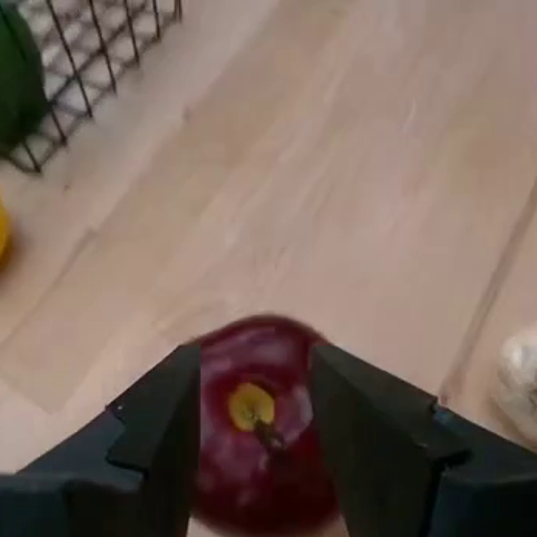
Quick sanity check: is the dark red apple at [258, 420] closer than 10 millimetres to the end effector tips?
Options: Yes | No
No
